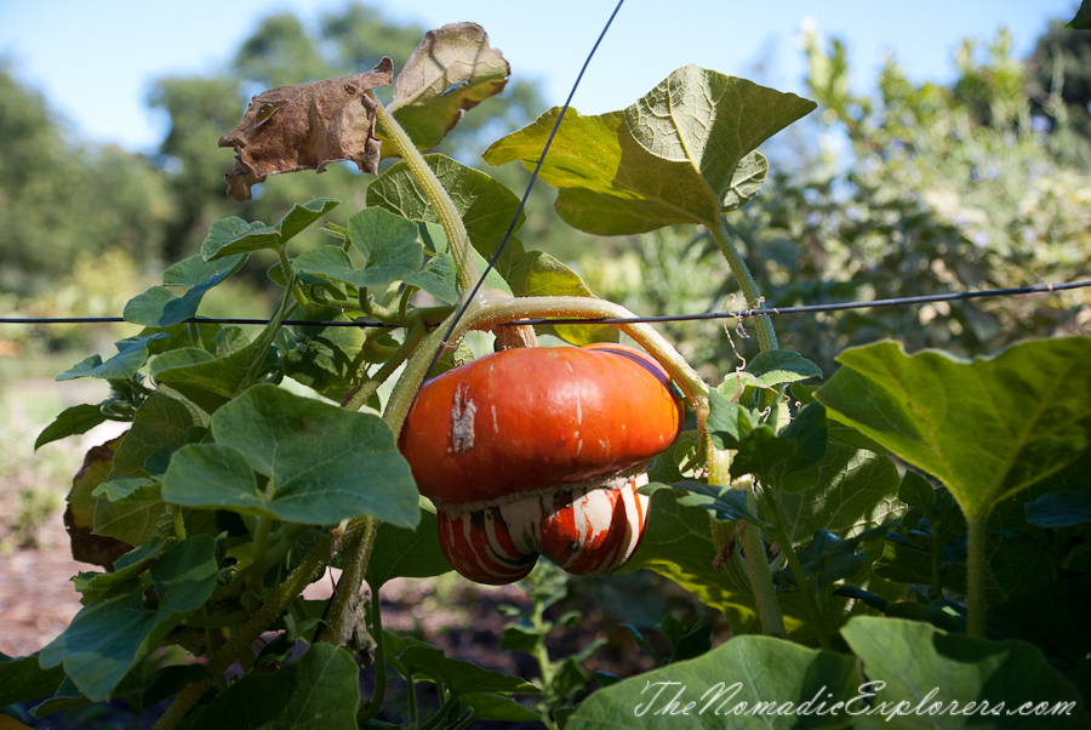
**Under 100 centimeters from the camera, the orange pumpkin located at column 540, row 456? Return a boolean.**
true

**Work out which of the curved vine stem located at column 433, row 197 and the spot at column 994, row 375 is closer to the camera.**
the spot at column 994, row 375

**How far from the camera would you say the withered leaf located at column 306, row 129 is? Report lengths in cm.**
~68.6 centimeters

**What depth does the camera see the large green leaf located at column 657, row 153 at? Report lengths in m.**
~0.781 meters

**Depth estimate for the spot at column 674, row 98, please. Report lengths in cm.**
~75.5 centimeters

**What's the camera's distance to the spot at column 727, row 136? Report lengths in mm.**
~788 millimeters

